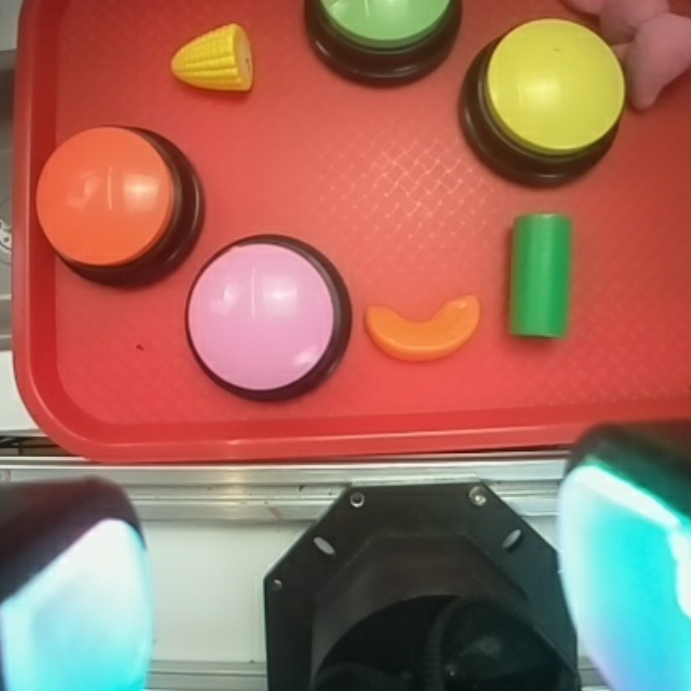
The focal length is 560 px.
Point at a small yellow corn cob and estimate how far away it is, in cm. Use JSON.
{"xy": [216, 58], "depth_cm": 28.8}
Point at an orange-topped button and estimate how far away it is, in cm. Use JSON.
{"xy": [107, 198], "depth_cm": 26.7}
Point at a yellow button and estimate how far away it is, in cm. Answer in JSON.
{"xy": [551, 90], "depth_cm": 26.7}
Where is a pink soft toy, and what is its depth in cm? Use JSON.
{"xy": [642, 29], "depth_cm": 28.1}
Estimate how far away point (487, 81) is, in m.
0.271
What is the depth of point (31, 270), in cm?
28.8
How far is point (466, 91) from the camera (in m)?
0.289
